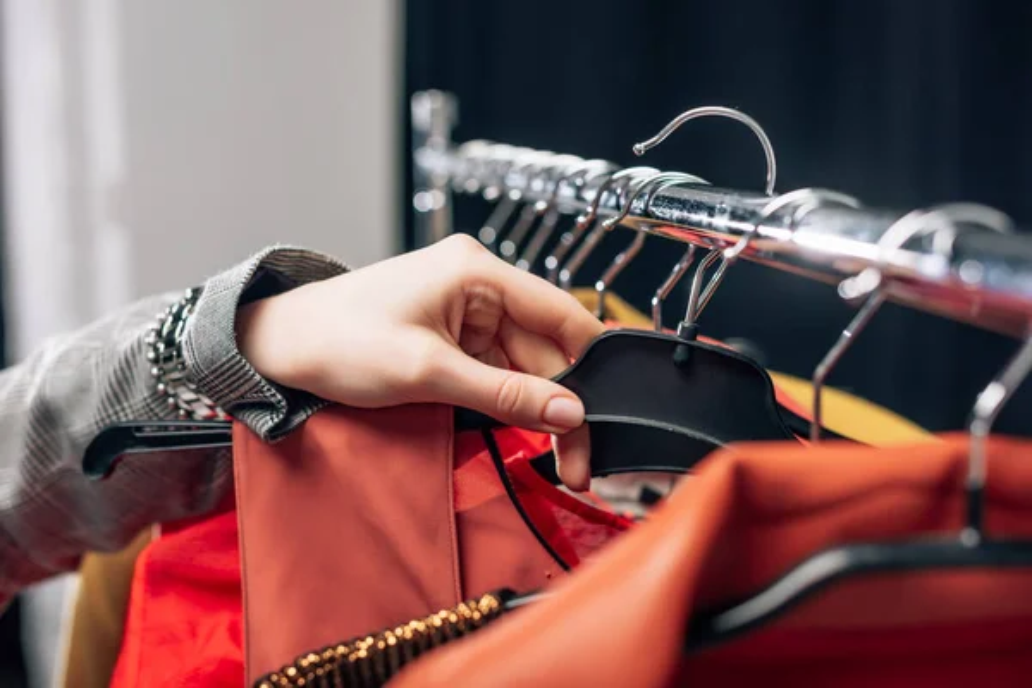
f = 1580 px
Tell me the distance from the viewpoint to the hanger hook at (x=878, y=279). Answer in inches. Around 20.2 in
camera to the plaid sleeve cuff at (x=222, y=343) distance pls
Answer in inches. Around 25.4 in
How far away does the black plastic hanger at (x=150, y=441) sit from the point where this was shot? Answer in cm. Around 67.2 cm
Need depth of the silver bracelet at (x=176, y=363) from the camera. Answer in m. Around 0.671 m
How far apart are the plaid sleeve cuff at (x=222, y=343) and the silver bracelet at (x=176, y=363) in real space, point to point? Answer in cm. Around 3.6 cm
